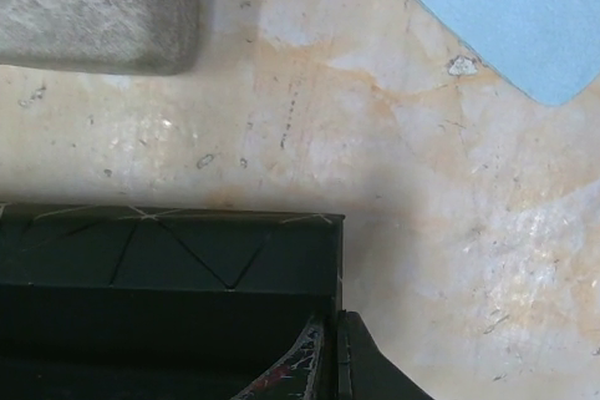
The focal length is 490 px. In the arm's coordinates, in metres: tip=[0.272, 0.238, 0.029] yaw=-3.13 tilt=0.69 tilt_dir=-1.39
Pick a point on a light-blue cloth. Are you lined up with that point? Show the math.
Light-blue cloth: at (547, 18)
Where the gripper would land if lowered straight down: (347, 304)
Gap right in the picture ≈ 0.056 m
Gap up in the picture ≈ 0.088 m
Picture right, in the arm's axes = (cos(yaw), sin(yaw)) = (cos(-3.13), sin(-3.13)) = (-1.000, -0.012)
Picture up, in the arm's axes = (-sin(yaw), cos(yaw)) = (0.012, -1.000)
Move = gap right * picture right + gap up * picture up = 0.056 * (-1.000, -0.012) + 0.088 * (0.012, -1.000) = (-0.055, -0.089) m
New position = tip + move = (0.272, 0.238) + (-0.055, -0.089) = (0.217, 0.149) m
Distance to move = sqrt((-0.055)^2 + (-0.089)^2) = 0.105 m
Lined up (within 0.02 m)? 0.105 >= 0.02, so no
